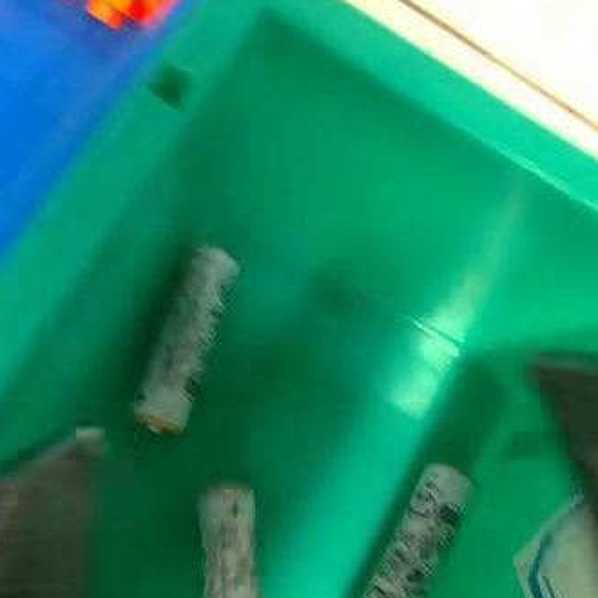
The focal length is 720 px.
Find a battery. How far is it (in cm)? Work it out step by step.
Position in the image: (171, 381)
Endpoints: (155, 431), (217, 249)
Span in the image = √((217 - 155)² + (431 - 249)²) = 192 px
Real span ≈ 5.1 cm
Depth = focal length · real span / span in the image = 720 · 5.1 / 192 = 19.1 cm
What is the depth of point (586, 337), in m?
0.170
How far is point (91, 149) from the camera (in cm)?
11.6
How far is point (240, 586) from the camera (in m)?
0.181
